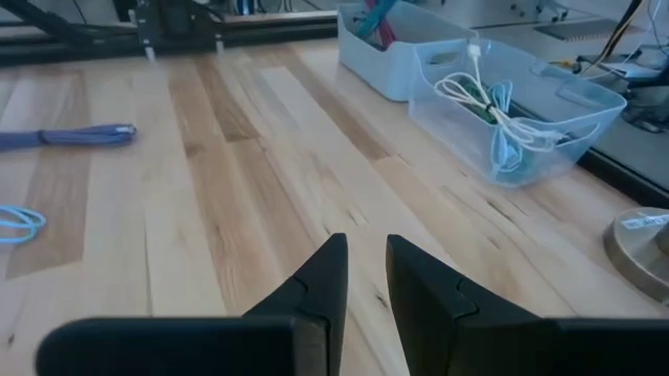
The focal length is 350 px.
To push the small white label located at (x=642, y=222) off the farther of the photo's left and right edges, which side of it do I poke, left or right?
Right.

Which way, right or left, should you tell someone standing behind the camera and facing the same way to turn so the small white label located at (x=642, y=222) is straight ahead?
Right.

